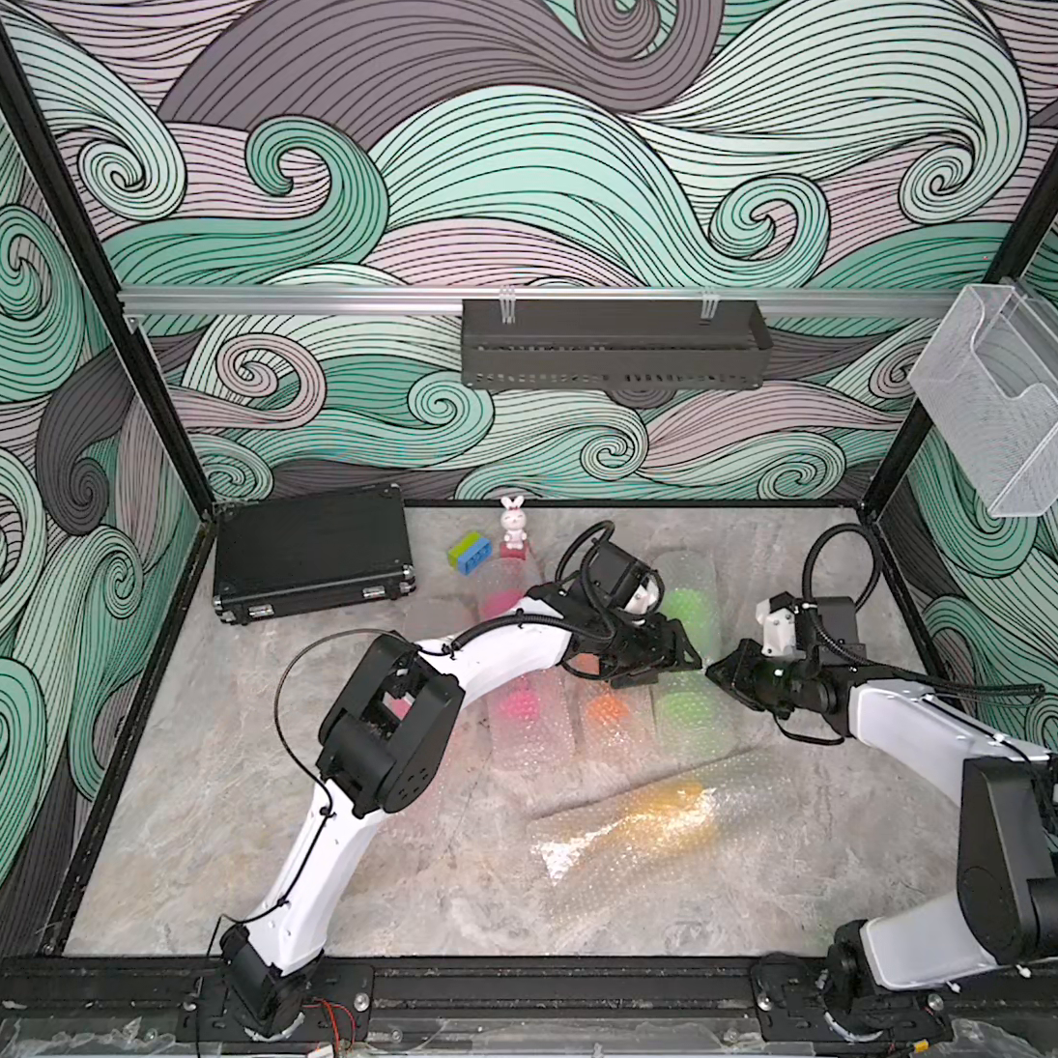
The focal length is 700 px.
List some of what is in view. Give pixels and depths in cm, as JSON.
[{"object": "yellow wine glass wrapped", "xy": [675, 814], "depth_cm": 79.5}, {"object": "black hard case", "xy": [354, 540], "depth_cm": 121.9}, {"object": "green blue toy block", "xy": [468, 555], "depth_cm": 114.8}, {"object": "bubble wrap of yellow glass", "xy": [736, 826], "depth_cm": 80.2}]
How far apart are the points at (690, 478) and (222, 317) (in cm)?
79.2
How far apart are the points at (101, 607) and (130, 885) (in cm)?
37.1
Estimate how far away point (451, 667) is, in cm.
59.9
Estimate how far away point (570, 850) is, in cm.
77.9
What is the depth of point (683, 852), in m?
0.795
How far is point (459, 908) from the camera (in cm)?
81.5
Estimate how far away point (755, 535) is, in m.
1.190
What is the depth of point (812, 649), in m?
0.753
